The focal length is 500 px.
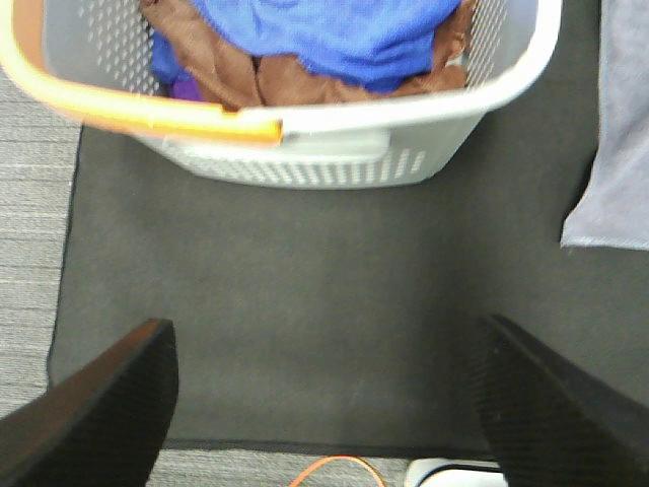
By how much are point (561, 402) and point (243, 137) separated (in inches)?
7.08

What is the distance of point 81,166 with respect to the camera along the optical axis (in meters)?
0.428

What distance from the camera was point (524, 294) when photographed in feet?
1.252

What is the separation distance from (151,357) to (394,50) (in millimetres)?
298

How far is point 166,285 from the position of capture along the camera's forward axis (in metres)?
0.405

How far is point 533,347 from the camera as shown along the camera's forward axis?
0.100 m

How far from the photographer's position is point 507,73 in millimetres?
215

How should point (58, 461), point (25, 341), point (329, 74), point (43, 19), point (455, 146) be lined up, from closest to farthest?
point (58, 461) < point (43, 19) < point (455, 146) < point (329, 74) < point (25, 341)

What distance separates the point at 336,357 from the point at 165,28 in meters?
0.275

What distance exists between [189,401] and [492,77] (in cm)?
31.5

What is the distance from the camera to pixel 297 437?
0.377 meters

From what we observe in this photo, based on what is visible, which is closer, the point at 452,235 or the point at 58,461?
the point at 58,461

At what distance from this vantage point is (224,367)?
1.280ft

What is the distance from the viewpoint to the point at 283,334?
39.1cm

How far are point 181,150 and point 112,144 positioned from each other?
0.159 meters

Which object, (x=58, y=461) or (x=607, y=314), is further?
(x=607, y=314)

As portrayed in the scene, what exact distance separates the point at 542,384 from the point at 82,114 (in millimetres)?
223

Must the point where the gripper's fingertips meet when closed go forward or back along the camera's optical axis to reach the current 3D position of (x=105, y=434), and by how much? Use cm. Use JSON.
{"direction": "back", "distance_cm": 3.7}

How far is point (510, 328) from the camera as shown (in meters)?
0.109

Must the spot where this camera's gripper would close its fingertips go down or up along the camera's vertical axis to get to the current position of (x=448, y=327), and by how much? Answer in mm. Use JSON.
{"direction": "down", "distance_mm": 49}

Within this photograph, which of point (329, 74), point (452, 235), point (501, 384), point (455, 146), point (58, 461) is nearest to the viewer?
point (58, 461)

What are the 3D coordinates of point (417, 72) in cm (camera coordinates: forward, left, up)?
(37.3, -7.0, 11.0)

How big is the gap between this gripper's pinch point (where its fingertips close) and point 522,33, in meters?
0.192

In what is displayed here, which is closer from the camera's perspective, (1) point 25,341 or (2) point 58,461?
(2) point 58,461

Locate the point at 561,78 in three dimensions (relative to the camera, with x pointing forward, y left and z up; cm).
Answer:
(40.8, -19.3, 11.5)

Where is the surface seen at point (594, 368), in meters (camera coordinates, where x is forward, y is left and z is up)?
(0.369, -0.199, -0.108)

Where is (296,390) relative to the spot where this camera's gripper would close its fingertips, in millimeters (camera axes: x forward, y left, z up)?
(262, 20, -97)
